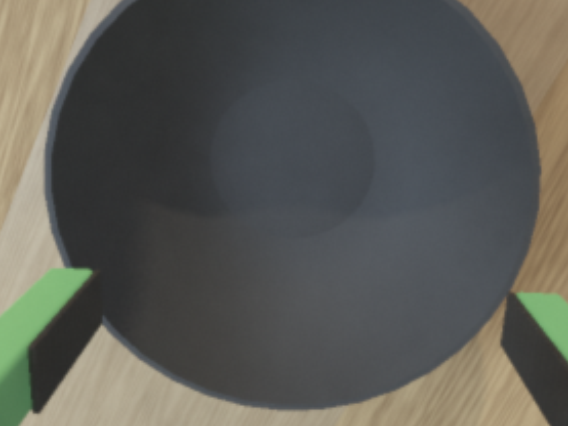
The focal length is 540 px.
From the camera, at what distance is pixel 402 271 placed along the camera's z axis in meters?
0.263

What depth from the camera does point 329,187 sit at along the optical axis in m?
0.269

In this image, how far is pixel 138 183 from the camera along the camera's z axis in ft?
0.829

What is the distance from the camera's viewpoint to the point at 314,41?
0.237m

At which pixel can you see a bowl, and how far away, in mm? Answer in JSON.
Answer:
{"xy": [294, 173], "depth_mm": 267}

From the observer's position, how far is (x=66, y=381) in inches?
12.66

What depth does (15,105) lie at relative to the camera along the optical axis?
0.871 ft
